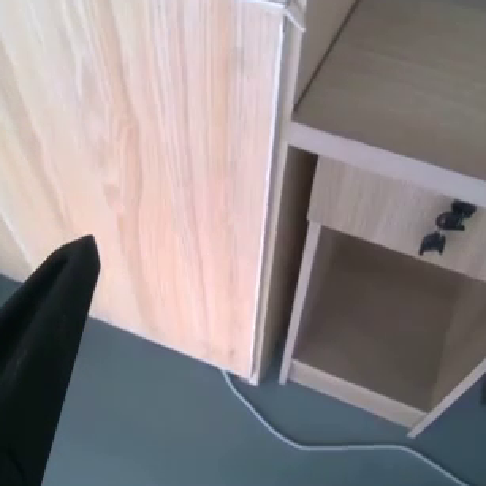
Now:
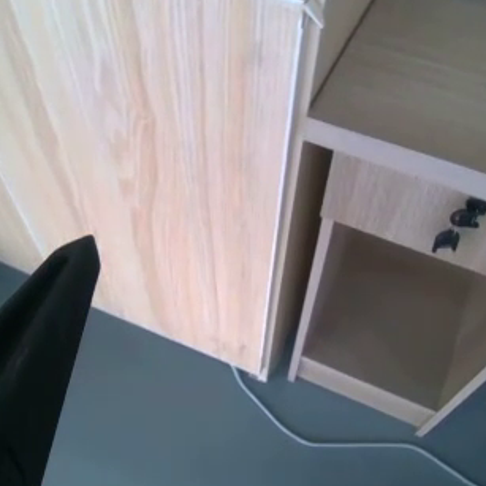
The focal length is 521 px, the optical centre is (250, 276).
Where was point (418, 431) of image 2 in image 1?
[410, 432]
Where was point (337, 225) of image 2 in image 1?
[325, 229]
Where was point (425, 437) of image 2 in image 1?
[416, 438]
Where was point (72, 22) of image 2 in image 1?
[52, 28]
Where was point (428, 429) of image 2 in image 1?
[419, 430]
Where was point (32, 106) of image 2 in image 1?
[14, 113]
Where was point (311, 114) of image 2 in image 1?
[294, 118]
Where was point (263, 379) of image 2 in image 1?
[254, 382]
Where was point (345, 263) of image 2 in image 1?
[335, 265]
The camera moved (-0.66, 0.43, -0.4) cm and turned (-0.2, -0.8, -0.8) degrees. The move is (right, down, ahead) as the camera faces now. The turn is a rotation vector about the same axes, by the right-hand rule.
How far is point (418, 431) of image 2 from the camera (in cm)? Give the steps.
Same point in image 1: (410, 432)
Lens distortion: small
With the camera's turn undone = (410, 432) rotated by (0.2, 0.8, 0.8) degrees = (416, 433)
Disparity in x = 416 - 418 = -2 px, too small to triangulate
Depth: about 100.7 cm
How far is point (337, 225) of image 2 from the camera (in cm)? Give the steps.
Same point in image 1: (325, 229)
Lens distortion: small
With the camera's turn undone = (325, 229) rotated by (0.2, 0.8, 0.8) degrees = (333, 228)
Disparity in x = 333 - 337 = -4 px, too small to triangulate
Depth: about 64.7 cm
